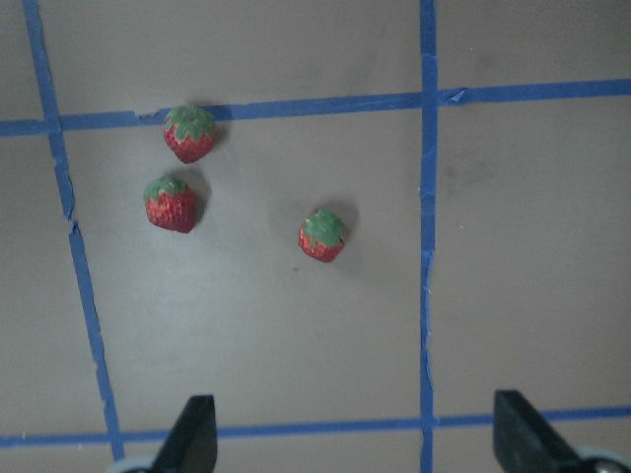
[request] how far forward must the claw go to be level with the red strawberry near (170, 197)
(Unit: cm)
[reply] 12.9
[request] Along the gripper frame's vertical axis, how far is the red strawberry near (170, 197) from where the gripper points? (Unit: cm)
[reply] up: 7.0
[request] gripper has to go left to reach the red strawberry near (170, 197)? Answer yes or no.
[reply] Yes.
